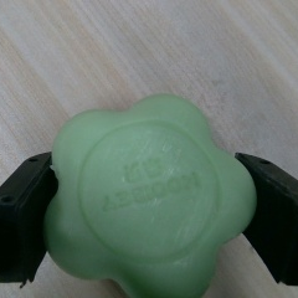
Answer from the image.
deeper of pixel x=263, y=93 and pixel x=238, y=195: Pixel x=263, y=93.
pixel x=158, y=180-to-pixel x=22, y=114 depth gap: 4 centimetres.
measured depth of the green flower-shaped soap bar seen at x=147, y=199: 7 centimetres.
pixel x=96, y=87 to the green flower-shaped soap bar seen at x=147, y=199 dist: 6 centimetres.
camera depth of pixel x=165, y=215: 7 centimetres.
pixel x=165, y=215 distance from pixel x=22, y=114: 8 centimetres.
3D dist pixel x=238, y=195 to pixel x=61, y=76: 8 centimetres.
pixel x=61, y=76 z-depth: 11 centimetres.
